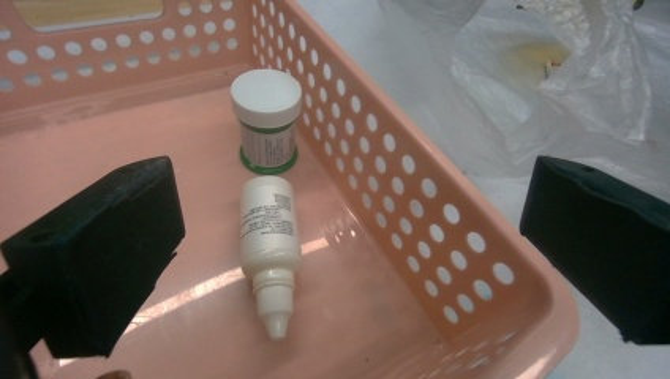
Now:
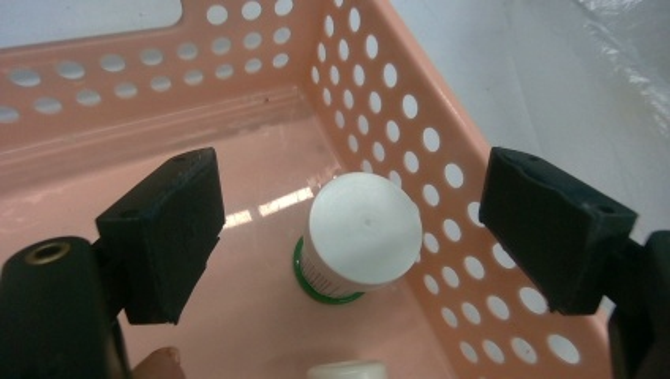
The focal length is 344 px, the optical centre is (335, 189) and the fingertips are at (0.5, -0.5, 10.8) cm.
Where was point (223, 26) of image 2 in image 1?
[189, 16]
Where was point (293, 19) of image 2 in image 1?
[234, 13]
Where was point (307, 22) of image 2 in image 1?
[244, 15]
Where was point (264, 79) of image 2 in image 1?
[222, 58]
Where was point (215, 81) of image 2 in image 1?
[189, 57]
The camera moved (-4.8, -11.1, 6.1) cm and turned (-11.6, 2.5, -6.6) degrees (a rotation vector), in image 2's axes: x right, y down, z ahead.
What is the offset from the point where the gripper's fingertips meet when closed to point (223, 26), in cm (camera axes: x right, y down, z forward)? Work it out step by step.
Match in image 1: (189, 16)
Lens distortion: small
With the camera's turn undone = (189, 16) rotated by (11.6, -2.5, 6.6) degrees = (177, -108)
Shift in y = -108 - 26 = -134 px
Pixels from centre = -108 - 189 = -297 px
Depth = (focal length × move down - pixels from centre × move ahead) / shift = (344 × (-11.1) - (-297) × 6.1) / (-134) = (-3818.4 - (-1811.7)) / (-134) = -2006.7 / (-134) = 15.0 cm
Right of the camera = (x - centre x) × depth / focal length = (223 - 335) × 15.0 / 344 = -4.9 cm
Down from the camera = (y - centre y) × depth / focal length = (26 - 189) × 15.0 / 344 = -7.1 cm
Offset = (right, down, depth) - fingertips = (-4.9, -7.1, 15.0) - (0.5, -0.5, 10.8) = (-5.4, -6.6, 4.2) cm
Is that point where the fingertips would close? no
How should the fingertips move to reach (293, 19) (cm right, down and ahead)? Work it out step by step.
Match in image 1: (234, 13)
Lens distortion: small
With the camera's turn undone = (234, 13) rotated by (11.6, -2.5, 6.6) degrees = (230, -104)
Shift in y = -104 - 19 = -123 px
Pixels from centre = -104 - 189 = -293 px
Depth = (focal length × move down - pixels from centre × move ahead) / shift = (344 × (-11.1) - (-293) × 6.1) / (-123) = (-3818.4 - (-1787.3)) / (-123) = -2031.1 / (-123) = 16.5 cm
Right of the camera = (x - centre x) × depth / focal length = (293 - 335) × 16.5 / 344 = -2.0 cm
Down from the camera = (y - centre y) × depth / focal length = (19 - 189) × 16.5 / 344 = -8.2 cm
Offset = (right, down, depth) - fingertips = (-2.0, -8.2, 16.5) - (0.5, -0.5, 10.8) = (-2.5, -7.7, 5.7) cm
Is that point where the fingertips would close? no
